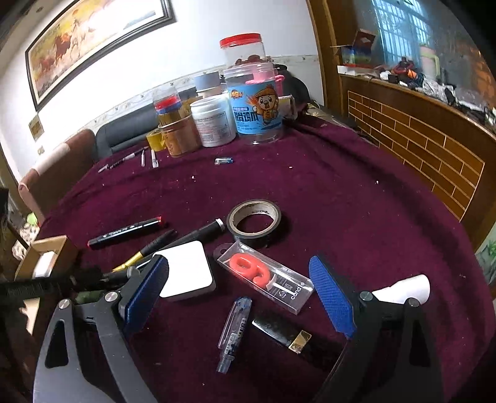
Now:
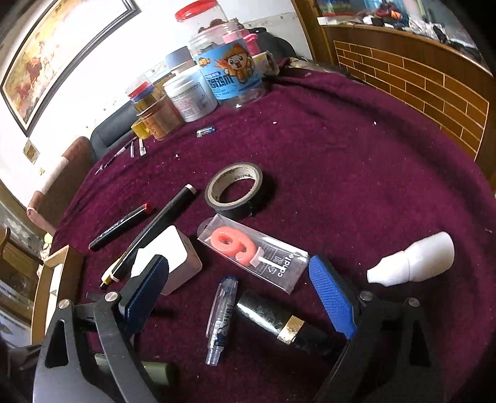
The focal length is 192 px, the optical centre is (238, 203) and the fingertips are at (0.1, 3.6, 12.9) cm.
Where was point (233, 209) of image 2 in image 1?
[252, 239]
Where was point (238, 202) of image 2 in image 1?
[258, 234]
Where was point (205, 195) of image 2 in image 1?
[227, 222]
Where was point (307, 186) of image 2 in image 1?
[316, 230]
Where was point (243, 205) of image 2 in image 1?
[261, 237]
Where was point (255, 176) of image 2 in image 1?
[273, 214]
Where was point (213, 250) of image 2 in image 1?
[231, 271]
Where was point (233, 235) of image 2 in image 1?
[251, 261]
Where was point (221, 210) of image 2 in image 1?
[240, 237]
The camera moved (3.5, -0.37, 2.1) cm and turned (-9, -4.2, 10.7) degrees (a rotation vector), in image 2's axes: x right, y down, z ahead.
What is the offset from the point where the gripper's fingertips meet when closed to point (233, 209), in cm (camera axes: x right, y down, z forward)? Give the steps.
Match in image 1: (252, 239)
Lens distortion: small
Corrected for the turn = (252, 239) rotated by (9, 4.2, -10.7) degrees = (269, 204)
Disparity in x = 269 - 233 = 36 px
Pixels from centre = 269 - 238 = 31 px
Depth = (focal length * move right - pixels from centre * move ahead) / disparity = (192 * 3.5 - 31 * 2.1) / 36 = (672 - 65.1) / 36 = 606.9 / 36 = 16.9 cm
Right of the camera = (x - centre x) * depth / focal length = (233 - 238) * 16.9 / 192 = -0.4 cm
Down from the camera = (y - centre y) * depth / focal length = (209 - 203) * 16.9 / 192 = 0.5 cm
From the fingertips = (right, down, depth) - fingertips = (-0.4, 0.5, 16.9) - (0.1, 3.6, 12.9) = (-0.5, -3.1, 4.0) cm
Would the fingertips close on that exact spot? no
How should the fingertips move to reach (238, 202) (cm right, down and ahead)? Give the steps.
Match in image 1: (258, 234)
Lens distortion: small
Corrected for the turn = (258, 234) rotated by (9, 4.2, -10.7) degrees = (275, 198)
Disparity in x = 275 - 238 = 37 px
Pixels from centre = 275 - 238 = 37 px
Depth = (focal length * move right - pixels from centre * move ahead) / disparity = (192 * 3.5 - 37 * 2.1) / 37 = (672 - 77.7) / 37 = 594.3 / 37 = 16.1 cm
Right of the camera = (x - centre x) * depth / focal length = (238 - 238) * 16.1 / 192 = 0.0 cm
Down from the camera = (y - centre y) * depth / focal length = (202 - 203) * 16.1 / 192 = -0.1 cm
From the fingertips = (right, down, depth) - fingertips = (0.0, -0.1, 16.1) - (0.1, 3.6, 12.9) = (-0.1, -3.7, 3.2) cm
Would the fingertips close on that exact spot? no
